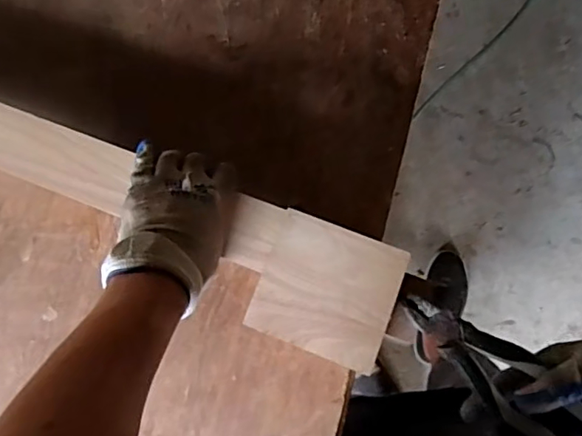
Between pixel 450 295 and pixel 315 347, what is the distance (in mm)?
841

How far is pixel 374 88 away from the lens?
0.580 meters

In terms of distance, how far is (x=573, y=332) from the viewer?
121.3cm

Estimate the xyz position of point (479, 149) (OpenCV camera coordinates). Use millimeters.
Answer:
(477, -175, 1283)

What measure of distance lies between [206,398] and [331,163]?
0.282 m

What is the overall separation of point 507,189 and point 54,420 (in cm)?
119.5

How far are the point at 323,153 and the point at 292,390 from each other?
9.99 inches

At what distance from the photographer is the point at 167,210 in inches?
18.28

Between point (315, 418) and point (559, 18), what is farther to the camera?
point (559, 18)

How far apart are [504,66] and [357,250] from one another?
1.105 m

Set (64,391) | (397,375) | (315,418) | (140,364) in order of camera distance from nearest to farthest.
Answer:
(64,391)
(140,364)
(315,418)
(397,375)

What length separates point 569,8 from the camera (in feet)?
4.105

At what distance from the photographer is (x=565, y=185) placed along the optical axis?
1.249 metres

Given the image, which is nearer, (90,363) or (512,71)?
(90,363)

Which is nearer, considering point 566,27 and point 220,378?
point 220,378

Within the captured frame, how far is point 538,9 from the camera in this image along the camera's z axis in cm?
126.1

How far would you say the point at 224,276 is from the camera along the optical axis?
0.579 meters

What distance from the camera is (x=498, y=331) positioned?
1.234 m

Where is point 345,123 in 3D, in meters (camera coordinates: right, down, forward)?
(0.063, -0.109, 0.581)

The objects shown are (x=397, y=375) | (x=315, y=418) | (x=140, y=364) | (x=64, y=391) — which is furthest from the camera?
(x=397, y=375)

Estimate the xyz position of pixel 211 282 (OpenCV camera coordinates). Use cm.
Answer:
(-8.4, 6.7, 57.7)

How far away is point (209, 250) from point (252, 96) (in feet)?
0.693

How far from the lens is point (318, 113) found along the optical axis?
0.586 meters
